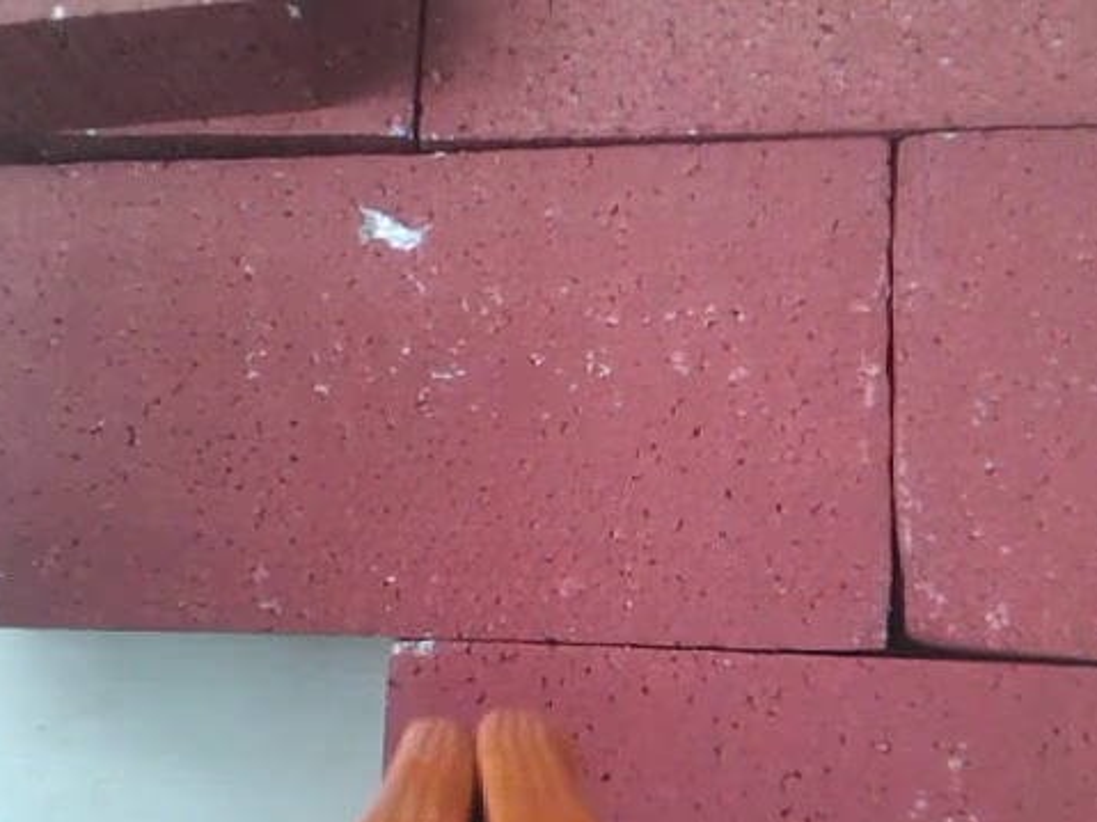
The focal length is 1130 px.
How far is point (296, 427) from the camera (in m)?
0.274
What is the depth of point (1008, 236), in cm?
25.2
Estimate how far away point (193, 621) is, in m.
0.272
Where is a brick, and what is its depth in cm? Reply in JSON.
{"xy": [1056, 253], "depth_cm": 25.0}
